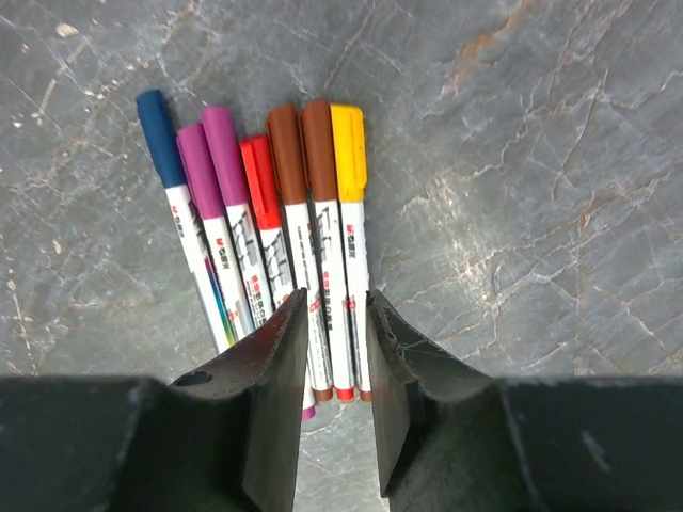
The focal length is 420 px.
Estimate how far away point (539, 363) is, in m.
0.202
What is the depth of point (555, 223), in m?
0.185
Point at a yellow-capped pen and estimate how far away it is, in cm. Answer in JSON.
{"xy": [347, 116], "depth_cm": 17.2}
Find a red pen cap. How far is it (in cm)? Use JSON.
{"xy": [254, 148], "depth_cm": 17.7}
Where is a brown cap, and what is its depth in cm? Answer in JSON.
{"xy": [316, 117], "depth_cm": 17.3}
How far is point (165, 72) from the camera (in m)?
0.184
